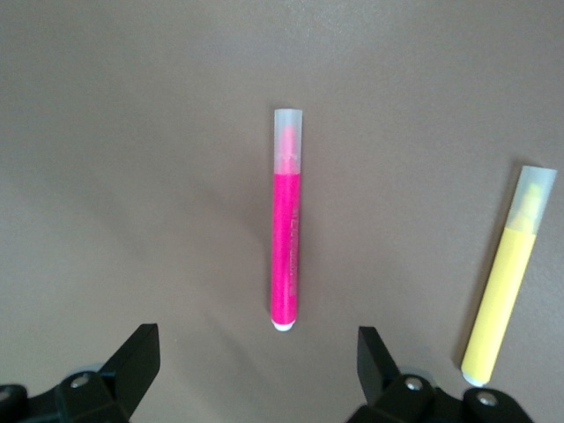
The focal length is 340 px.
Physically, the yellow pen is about 0.131 m in length.
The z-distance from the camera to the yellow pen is 0.189 m.
